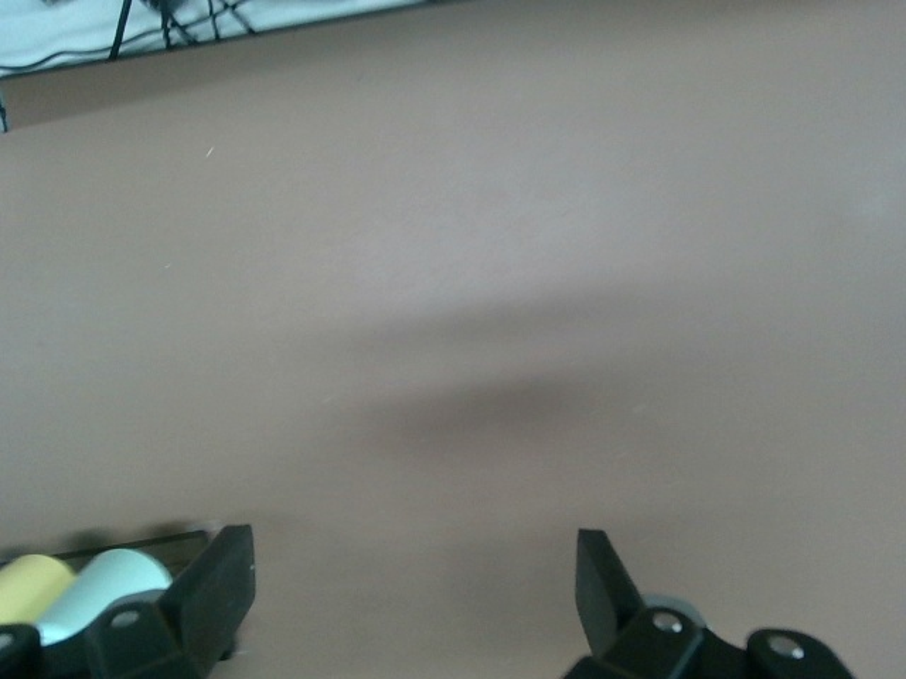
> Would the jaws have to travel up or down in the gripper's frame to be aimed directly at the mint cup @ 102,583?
down
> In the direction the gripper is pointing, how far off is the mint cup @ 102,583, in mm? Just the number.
253
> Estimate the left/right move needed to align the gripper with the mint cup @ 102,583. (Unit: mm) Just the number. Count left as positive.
268
